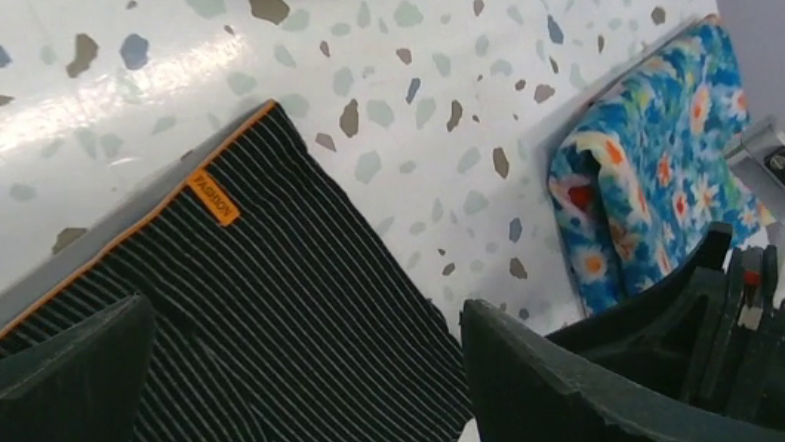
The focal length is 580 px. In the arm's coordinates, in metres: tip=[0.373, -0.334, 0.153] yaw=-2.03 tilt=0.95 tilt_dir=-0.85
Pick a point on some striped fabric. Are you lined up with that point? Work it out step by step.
Striped fabric: pixel (304, 413)
Spot straight below the gripper: (179, 268)
Offset right in the image ≈ 0.067 m
Offset up in the image ≈ -0.079 m
Image right, in the arm's axes = (cos(yaw), sin(yaw)) = (cos(-2.03), sin(-2.03)) = (-0.443, -0.896)
Image up, in the arm's axes = (-sin(yaw), cos(yaw)) = (0.896, -0.443)
Move = offset right × image right + offset up × image up = 0.067 × (-0.443, -0.896) + (-0.079) × (0.896, -0.443) = (-0.100, -0.025) m
Goal = tip + move = (0.373, -0.334) + (-0.100, -0.025) = (0.273, -0.359) m
Distance to move = √((-0.100)² + (-0.025)²) = 0.103 m
Lined up (within 0.02 m)? 0.103 ≥ 0.02, so no
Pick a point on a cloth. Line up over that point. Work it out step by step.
Cloth: pixel (630, 175)
Spot straight below the gripper: (179, 268)
Offset right in the image ≈ 0.268 m
Offset up in the image ≈ 0.051 m
Image right, in the arm's axes = (cos(yaw), sin(yaw)) = (cos(-2.03), sin(-2.03)) = (-0.443, -0.896)
Image up, in the arm's axes = (-sin(yaw), cos(yaw)) = (0.896, -0.443)
Move = offset right × image right + offset up × image up = 0.268 × (-0.443, -0.896) + 0.051 × (0.896, -0.443) = (-0.073, -0.263) m
Goal = tip + move = (0.373, -0.334) + (-0.073, -0.263) = (0.300, -0.597) m
Distance to move = √((-0.073)² + (-0.263)²) = 0.273 m
Lined up already (within 0.02 m)? 0.273 ≥ 0.02, so no
